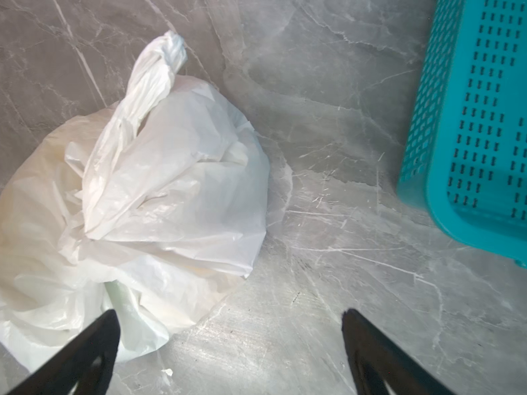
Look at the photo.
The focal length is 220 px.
Operator: how much to move the arm left or right and up or down so it lines up with the plastic bag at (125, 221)
Robot: Aligning the claw with the plastic bag in the end effector's frame takes 7.4 cm left and 0.4 cm up.
Operator: Can you tell how far the teal basket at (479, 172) is from the camera?
Robot: The estimated depth of the teal basket from the camera is 24.2 cm.
Operator: Give the lateral move that would center the gripper on the teal basket.
Robot: Centering the tool tip on the teal basket calls for a sideways translation of 26.7 cm right.
